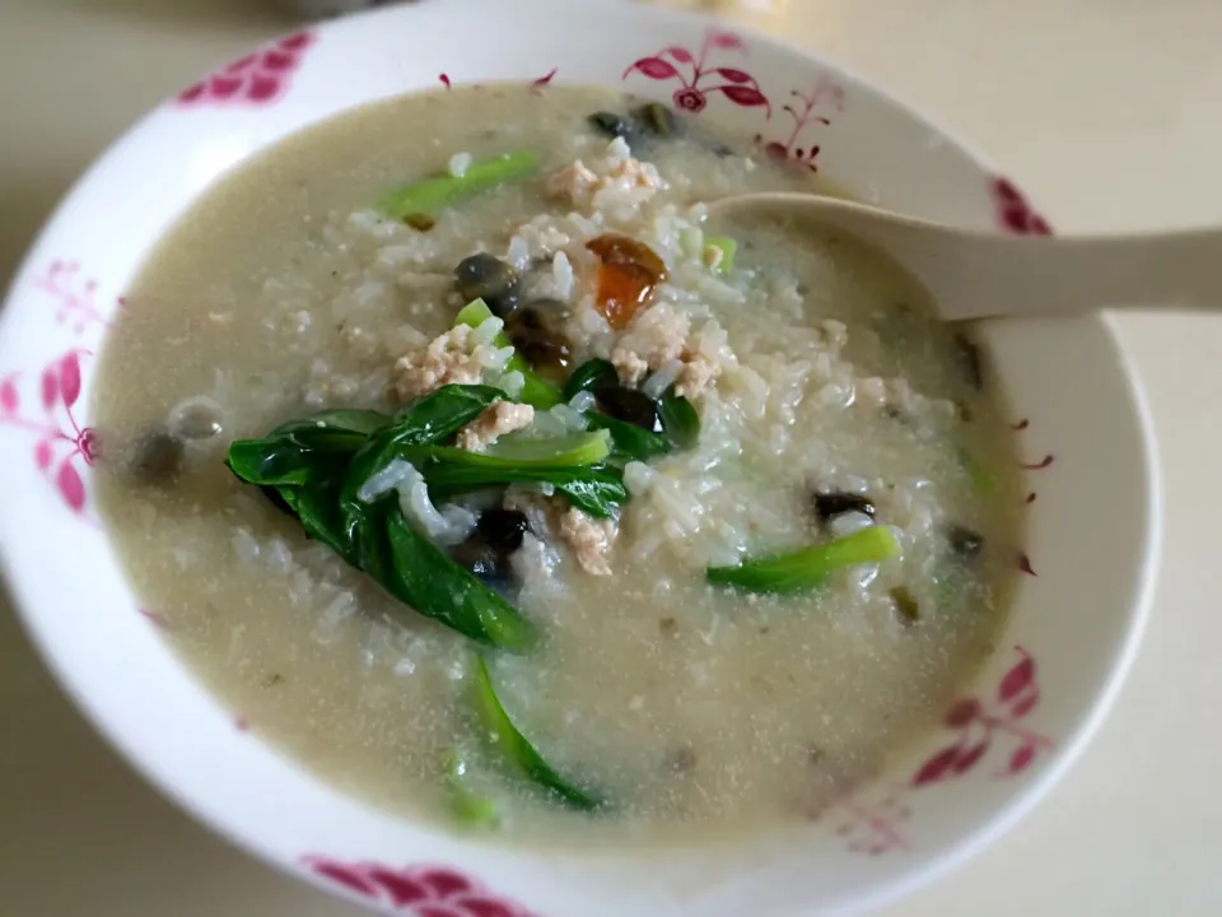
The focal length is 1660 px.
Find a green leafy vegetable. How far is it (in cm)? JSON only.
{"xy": [379, 526], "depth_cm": 27.0}
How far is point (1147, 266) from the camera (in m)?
0.290
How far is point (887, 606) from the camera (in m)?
0.283
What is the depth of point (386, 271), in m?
0.314
